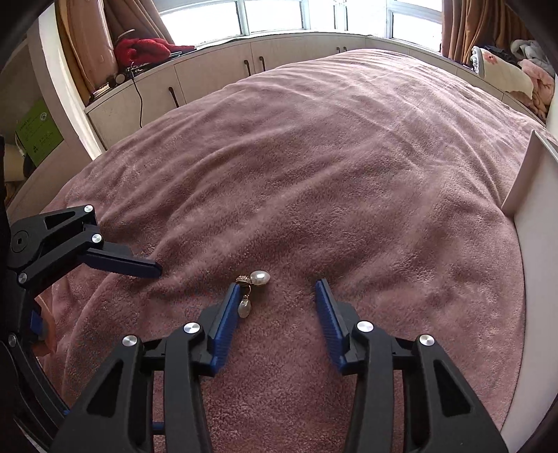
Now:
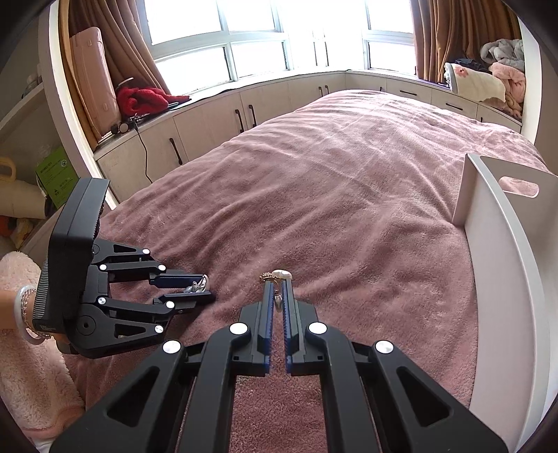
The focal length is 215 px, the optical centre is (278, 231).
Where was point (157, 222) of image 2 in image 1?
[131, 173]
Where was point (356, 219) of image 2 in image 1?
[400, 182]
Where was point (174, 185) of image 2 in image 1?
[160, 129]
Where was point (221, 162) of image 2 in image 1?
[220, 102]
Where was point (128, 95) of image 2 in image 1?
[127, 46]
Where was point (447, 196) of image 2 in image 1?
[496, 176]
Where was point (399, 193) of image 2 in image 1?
[447, 159]
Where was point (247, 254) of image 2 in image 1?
[240, 215]
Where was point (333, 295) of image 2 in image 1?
[368, 297]
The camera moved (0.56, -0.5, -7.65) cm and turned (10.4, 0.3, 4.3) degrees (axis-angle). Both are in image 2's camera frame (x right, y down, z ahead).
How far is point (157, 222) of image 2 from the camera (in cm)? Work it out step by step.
Same point in image 1: (131, 173)
Lens distortion: too large to triangulate
Estimated depth ≈ 28.3 cm
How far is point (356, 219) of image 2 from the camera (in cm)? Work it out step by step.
Same point in image 1: (400, 182)
Lens distortion: too large to triangulate
Estimated depth ≈ 22.9 cm
